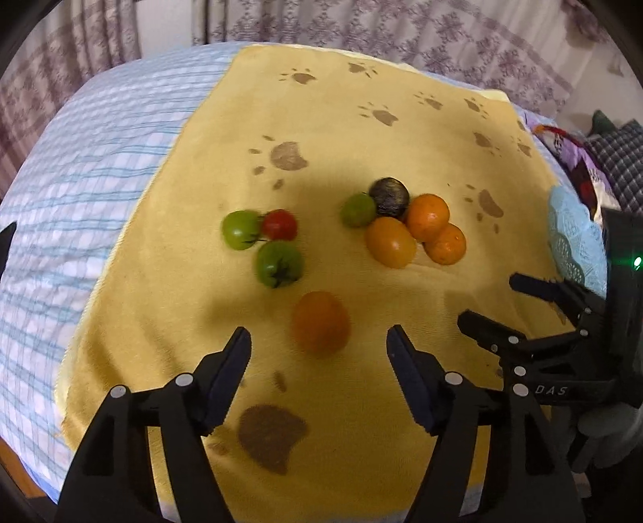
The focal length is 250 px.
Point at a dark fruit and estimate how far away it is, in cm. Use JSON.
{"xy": [388, 196], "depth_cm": 21.0}
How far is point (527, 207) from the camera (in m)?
0.264
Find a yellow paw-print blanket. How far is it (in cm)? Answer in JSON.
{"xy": [361, 128], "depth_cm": 27.2}
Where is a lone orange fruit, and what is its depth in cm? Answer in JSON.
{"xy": [320, 322], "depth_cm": 14.0}
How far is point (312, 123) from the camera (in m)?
0.260
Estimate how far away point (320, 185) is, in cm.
22.0
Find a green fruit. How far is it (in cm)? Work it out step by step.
Location: (357, 209)
Edges: (349, 197), (366, 226)
Apparent span = sqrt((366 - 349)^2 + (226 - 197)^2) = 34 px
Physical span ≈ 2.8 cm
Depth = focal length * physical span / apparent span = 250 * 2.8 / 34 = 20.6 cm
